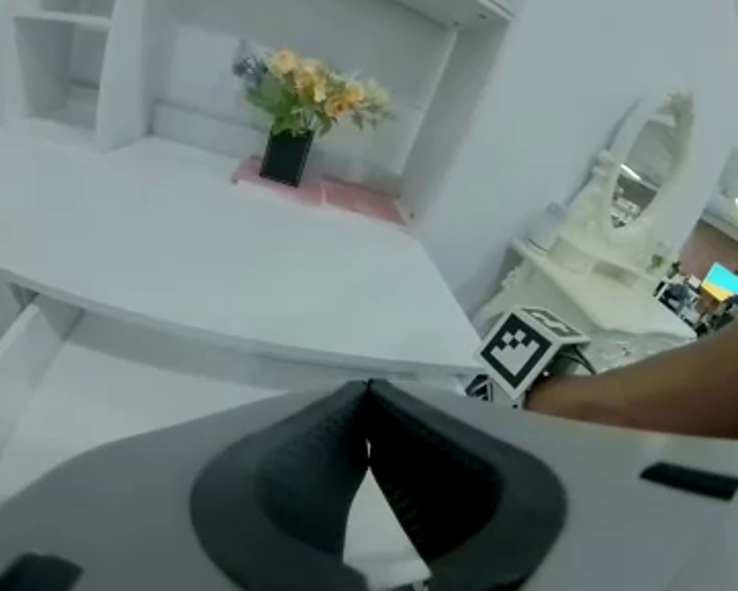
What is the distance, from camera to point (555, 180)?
0.959 meters

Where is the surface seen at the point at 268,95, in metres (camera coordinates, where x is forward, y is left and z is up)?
(0.496, 0.196, 0.379)

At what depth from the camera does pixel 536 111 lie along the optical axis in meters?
0.784

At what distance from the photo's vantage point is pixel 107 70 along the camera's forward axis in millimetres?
364

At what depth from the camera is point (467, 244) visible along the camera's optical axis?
3.479 feet

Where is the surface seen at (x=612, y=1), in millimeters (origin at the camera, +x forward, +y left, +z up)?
(554, -813, 911)

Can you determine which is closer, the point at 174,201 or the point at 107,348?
the point at 107,348

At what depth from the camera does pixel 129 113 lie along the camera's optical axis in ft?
1.641

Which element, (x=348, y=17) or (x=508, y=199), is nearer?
(x=348, y=17)

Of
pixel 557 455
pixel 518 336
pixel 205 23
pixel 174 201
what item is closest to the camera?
pixel 557 455

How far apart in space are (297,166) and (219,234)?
0.899ft

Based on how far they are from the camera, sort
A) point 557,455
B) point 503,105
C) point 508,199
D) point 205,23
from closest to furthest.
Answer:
point 557,455
point 205,23
point 503,105
point 508,199

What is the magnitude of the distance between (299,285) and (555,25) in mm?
1026

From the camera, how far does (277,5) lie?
512 millimetres

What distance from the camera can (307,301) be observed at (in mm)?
395

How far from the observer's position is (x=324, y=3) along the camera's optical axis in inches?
20.74

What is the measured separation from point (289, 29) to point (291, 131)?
29.5 cm

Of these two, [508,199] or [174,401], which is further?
[508,199]

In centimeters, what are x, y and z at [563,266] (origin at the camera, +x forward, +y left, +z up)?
(101.7, -70.9, 8.4)

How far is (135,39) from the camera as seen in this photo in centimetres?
39.0

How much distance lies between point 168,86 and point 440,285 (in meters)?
0.814

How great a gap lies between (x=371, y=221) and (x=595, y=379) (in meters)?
0.549

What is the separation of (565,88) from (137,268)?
3.874ft
